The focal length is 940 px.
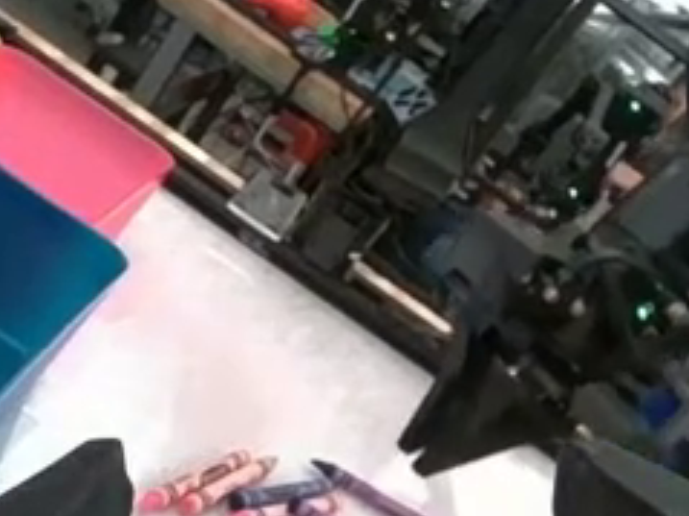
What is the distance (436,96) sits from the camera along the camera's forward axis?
72.7cm

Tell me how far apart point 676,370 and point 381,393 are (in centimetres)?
25.8

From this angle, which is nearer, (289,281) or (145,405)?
(145,405)

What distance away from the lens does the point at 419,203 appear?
29.19 inches

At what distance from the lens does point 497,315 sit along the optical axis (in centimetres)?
47.3

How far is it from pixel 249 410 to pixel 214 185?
324 millimetres

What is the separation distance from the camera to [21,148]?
0.588m

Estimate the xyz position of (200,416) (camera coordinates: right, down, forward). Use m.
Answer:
(-0.078, 0.085, 0.493)

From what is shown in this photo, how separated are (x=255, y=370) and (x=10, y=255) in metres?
0.204

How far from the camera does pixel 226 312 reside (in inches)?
25.04

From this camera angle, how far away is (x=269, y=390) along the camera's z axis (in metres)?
0.574

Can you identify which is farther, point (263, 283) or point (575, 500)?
point (263, 283)

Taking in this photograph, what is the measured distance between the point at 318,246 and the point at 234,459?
336mm

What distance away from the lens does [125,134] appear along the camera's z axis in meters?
0.590

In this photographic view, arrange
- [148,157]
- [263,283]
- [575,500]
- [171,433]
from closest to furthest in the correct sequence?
[575,500], [171,433], [148,157], [263,283]

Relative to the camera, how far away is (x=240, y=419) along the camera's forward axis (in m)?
0.519

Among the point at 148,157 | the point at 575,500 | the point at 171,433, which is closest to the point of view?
the point at 575,500

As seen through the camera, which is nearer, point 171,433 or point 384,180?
point 171,433

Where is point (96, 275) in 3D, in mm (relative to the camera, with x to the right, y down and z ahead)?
(-114, 8, 421)

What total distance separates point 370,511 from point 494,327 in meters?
0.131

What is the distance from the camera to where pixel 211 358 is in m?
0.564

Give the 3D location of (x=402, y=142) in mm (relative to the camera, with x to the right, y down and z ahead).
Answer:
(42, -87, 733)

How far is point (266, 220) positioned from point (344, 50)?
6.007 ft
